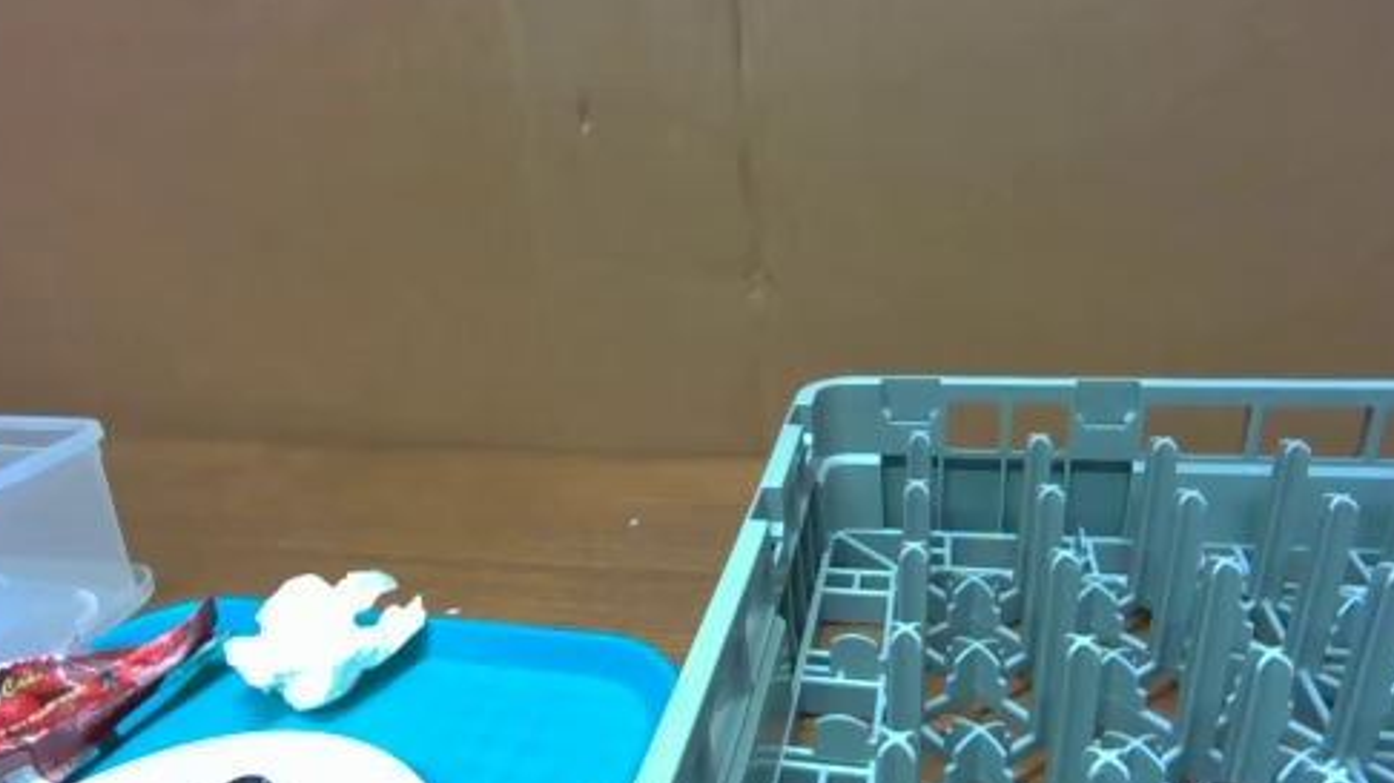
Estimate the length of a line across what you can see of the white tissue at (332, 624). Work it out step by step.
Actual span ≈ 6.9 cm
Endpoints: (267, 690), (382, 575)
Span in pixels = √((382 - 267)² + (690 - 575)²) = 163 px
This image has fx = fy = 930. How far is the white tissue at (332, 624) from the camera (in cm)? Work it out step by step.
Depth = focal length · actual span / span in pixels = 930 · 6.9 / 163 = 39.4 cm
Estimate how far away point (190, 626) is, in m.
0.43
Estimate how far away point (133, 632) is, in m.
0.46
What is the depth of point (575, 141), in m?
0.58
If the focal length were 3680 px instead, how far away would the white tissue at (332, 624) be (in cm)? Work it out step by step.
Depth = focal length · actual span / span in pixels = 3680 · 6.9 / 163 = 155.8 cm
